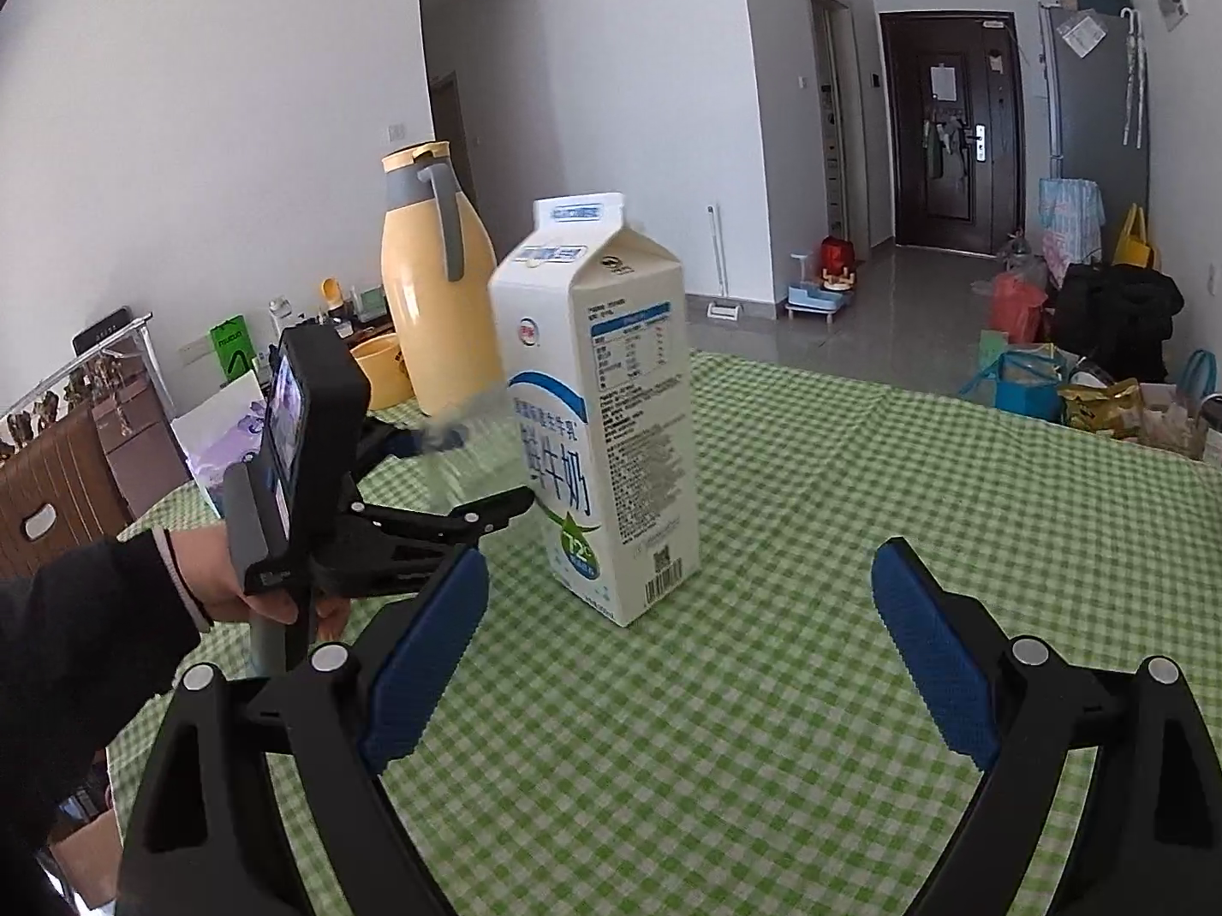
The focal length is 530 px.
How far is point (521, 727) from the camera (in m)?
0.23
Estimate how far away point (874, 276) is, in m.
3.60
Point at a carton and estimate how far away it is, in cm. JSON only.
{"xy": [600, 416], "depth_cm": 23.4}
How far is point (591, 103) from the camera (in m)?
3.01
